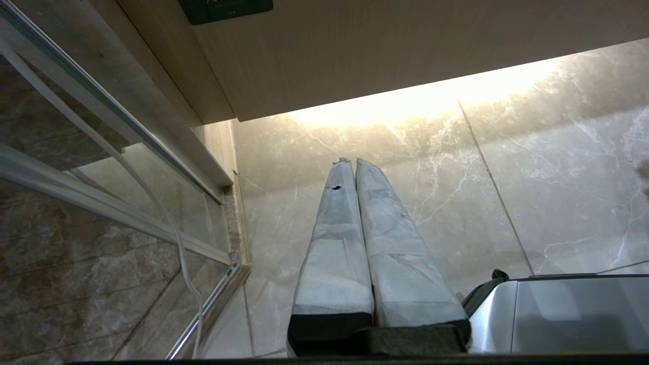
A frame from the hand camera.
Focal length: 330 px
- distance camera pixel column 265, row 229
Spell it out.
- Sixty-eight centimetres.
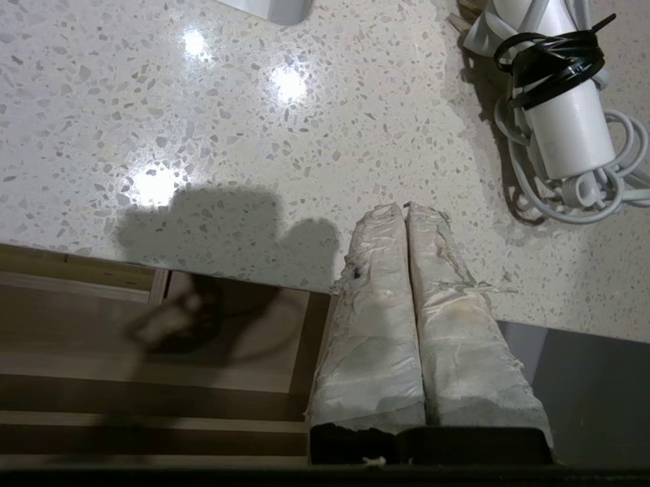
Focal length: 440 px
- distance camera pixel column 265, row 33
Spell it out.
- Twenty-one centimetres.
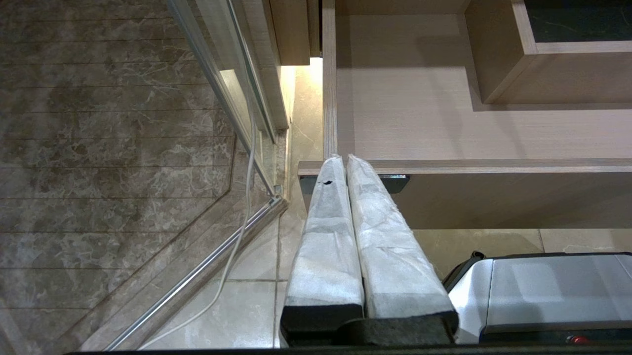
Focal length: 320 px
- distance camera pixel column 62, row 220
Spell it out.
- Sixty-eight centimetres.
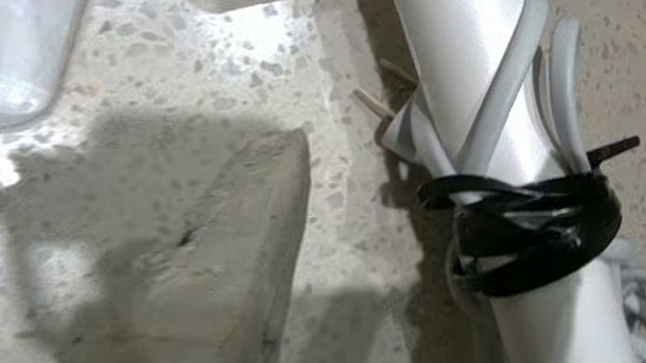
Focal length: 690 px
- distance camera pixel column 212, row 14
Spell it out.
- Nineteen centimetres.
